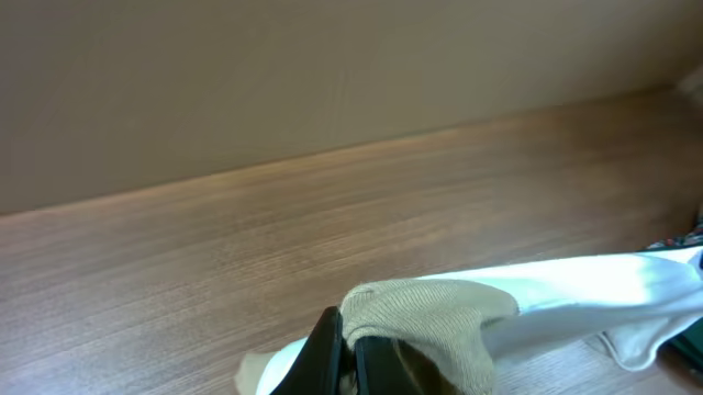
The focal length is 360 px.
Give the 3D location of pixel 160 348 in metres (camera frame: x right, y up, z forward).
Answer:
(-0.197, -0.155, 0.364)

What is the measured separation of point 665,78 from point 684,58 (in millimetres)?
45

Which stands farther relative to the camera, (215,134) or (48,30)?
(215,134)

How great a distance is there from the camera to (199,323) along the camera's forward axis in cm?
38.1

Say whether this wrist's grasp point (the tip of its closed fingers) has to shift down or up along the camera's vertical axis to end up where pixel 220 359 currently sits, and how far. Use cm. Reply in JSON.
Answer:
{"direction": "down", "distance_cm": 13.3}

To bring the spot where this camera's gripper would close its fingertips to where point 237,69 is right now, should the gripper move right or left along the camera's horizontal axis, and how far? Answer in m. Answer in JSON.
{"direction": "left", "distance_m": 0.116}

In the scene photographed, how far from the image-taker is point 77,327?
0.365 metres

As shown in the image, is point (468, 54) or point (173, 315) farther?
point (468, 54)

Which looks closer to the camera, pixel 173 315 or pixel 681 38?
pixel 173 315

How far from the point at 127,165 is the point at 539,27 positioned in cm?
54.3

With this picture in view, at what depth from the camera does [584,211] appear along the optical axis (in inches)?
20.79

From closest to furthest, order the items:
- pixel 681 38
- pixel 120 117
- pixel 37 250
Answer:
pixel 120 117 < pixel 37 250 < pixel 681 38

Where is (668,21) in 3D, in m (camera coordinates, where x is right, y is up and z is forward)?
(0.493, 0.277, 0.552)

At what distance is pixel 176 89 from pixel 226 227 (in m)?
0.171

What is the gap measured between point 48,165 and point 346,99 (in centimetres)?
33.8

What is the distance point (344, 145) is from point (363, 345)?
1.536 feet

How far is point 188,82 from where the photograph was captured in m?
0.353

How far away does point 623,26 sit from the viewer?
524 millimetres

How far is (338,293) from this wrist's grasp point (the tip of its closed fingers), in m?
0.333

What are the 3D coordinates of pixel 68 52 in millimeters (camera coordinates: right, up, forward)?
(-234, 120, 290)

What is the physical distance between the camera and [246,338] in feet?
1.245

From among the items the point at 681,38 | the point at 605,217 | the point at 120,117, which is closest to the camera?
the point at 120,117

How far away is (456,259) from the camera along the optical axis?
0.459 m

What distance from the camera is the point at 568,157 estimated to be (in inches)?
23.00

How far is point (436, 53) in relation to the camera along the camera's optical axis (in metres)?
0.438

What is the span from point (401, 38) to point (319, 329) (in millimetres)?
388

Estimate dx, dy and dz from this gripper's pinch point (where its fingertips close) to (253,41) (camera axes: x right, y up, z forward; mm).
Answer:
(-94, 184, 244)
